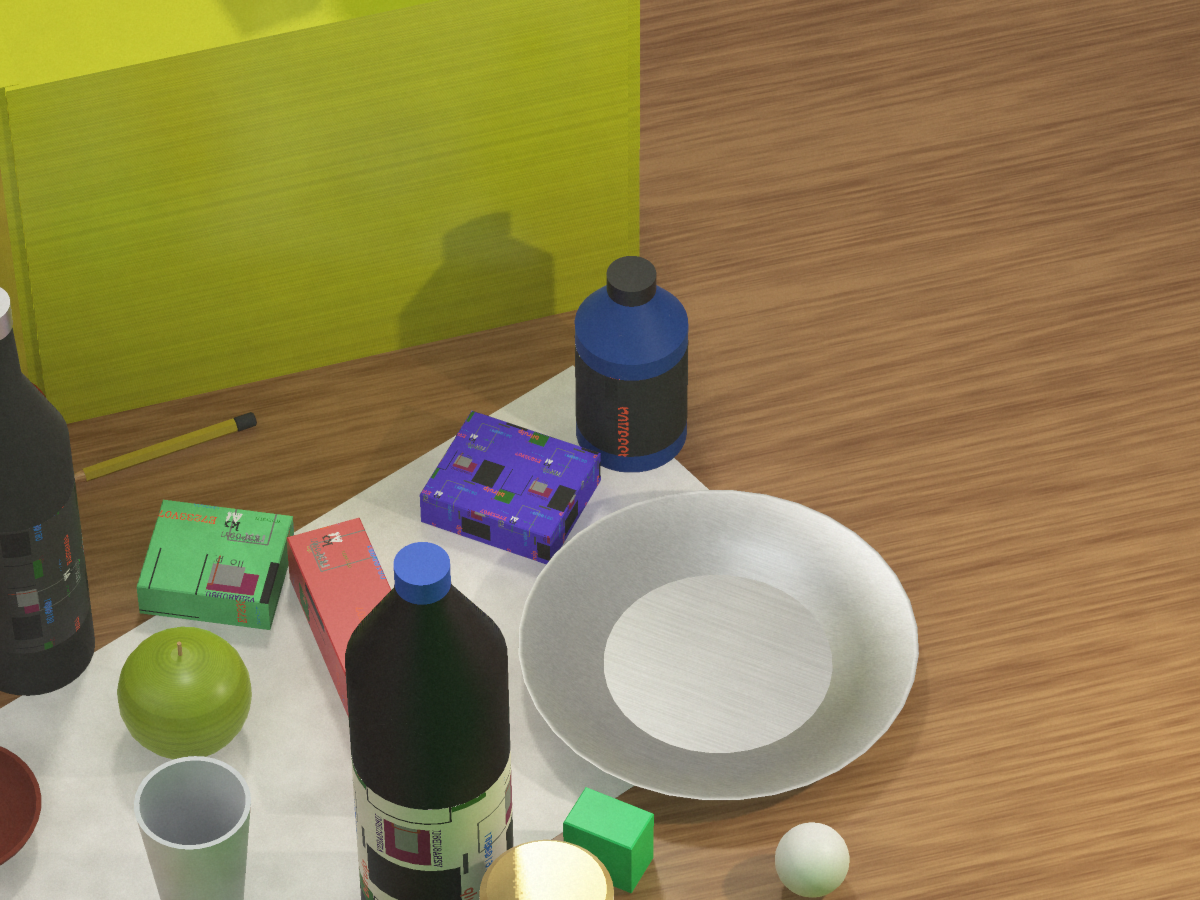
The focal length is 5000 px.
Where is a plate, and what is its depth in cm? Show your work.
Pixel: (718, 645)
Opposite edges: (519, 645), (917, 645)
Size in the image = 917 - 519 = 398 px
Actual size ~ 23.6 cm
Distance = focal length * actual size / size in the image = 5000 * 23.6 / 398 = 296.5 cm
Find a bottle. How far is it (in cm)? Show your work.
Pixel: (631, 370)
Opposite edges: (575, 364), (687, 364)
Size in the image = 687 - 575 = 112 px
Actual size ~ 6.8 cm
Distance = focal length * actual size / size in the image = 5000 * 6.8 / 112 = 303.6 cm
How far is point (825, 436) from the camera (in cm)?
310.9
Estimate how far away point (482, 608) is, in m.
3.019
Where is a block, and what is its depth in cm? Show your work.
Pixel: (612, 835)
Opposite edges: (570, 811), (651, 860)
Size in the image = sqrt((651 - 570)**2 + (860 - 811)**2) = 95 px
Actual size ~ 5.7 cm
Distance = focal length * actual size / size in the image = 5000 * 5.7 / 95 = 300.0 cm
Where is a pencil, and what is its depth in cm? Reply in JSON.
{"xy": [166, 447], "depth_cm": 309.5}
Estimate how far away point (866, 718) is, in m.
2.939
